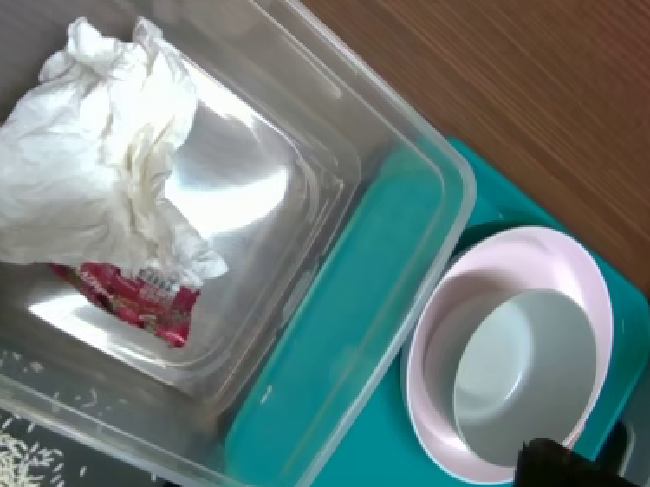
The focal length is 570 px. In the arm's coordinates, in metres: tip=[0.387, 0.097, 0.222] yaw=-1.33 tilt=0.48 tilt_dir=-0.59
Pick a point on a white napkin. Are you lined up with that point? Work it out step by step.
White napkin: at (66, 205)
Spot straight below the gripper: (105, 278)
Gap right in the picture ~ -0.016 m
Gap up in the picture ~ 0.035 m
Picture right, in the arm's axes = (cos(yaw), sin(yaw)) = (cos(-1.33), sin(-1.33)) = (0.238, -0.971)
Picture up, in the arm's axes = (-sin(yaw), cos(yaw)) = (0.971, 0.238)
Move = gap right * picture right + gap up * picture up = -0.016 * (0.238, -0.971) + 0.035 * (0.971, 0.238) = (0.030, 0.024) m
Goal = tip + move = (0.387, 0.097) + (0.030, 0.024) = (0.417, 0.121) m
Length of the move = sqrt(0.030**2 + 0.024**2) = 0.038 m
Lined up (within 0.02 m)? 0.038 >= 0.02, so no
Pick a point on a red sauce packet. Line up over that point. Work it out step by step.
Red sauce packet: at (148, 302)
Spot straight below the gripper: (105, 278)
Gap right in the picture ~ 0.021 m
Gap up in the picture ~ -0.013 m
Picture right, in the arm's axes = (cos(yaw), sin(yaw)) = (cos(-1.33), sin(-1.33)) = (0.238, -0.971)
Picture up, in the arm's axes = (-sin(yaw), cos(yaw)) = (0.971, 0.238)
Move = gap right * picture right + gap up * picture up = 0.021 * (0.238, -0.971) + (-0.013) * (0.971, 0.238) = (-0.008, -0.023) m
Goal = tip + move = (0.387, 0.097) + (-0.008, -0.023) = (0.379, 0.074) m
Length of the move = sqrt((-0.008)**2 + (-0.023)**2) = 0.024 m
Already lined up (within 0.02 m)? 0.024 >= 0.02, so no
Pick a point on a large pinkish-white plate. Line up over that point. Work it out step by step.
Large pinkish-white plate: at (529, 259)
Spot straight below the gripper: (105, 278)
Gap right in the picture ~ 0.295 m
Gap up in the picture ~ -0.006 m (measured in the arm's xy plane; from this camera angle, the point appears above the landing spot)
Picture right, in the arm's axes = (cos(yaw), sin(yaw)) = (cos(-1.33), sin(-1.33)) = (0.238, -0.971)
Picture up, in the arm's axes = (-sin(yaw), cos(yaw)) = (0.971, 0.238)
Move = gap right * picture right + gap up * picture up = 0.295 * (0.238, -0.971) + (-0.006) * (0.971, 0.238) = (0.064, -0.288) m
Goal = tip + move = (0.387, 0.097) + (0.064, -0.288) = (0.451, -0.191) m
Length of the move = sqrt(0.064**2 + (-0.288)**2) = 0.295 m
Already lined up (within 0.02 m)? 0.295 >= 0.02, so no
